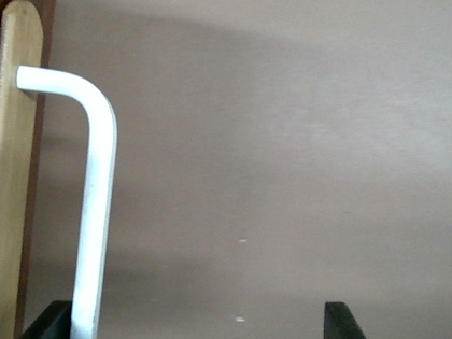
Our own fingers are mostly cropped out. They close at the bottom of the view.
what correction lines the end effector up with the handle at [96, 227]? horizontal and vertical
[metres] Number only. Count right and down as positive.
Answer:
[-0.032, -0.045]
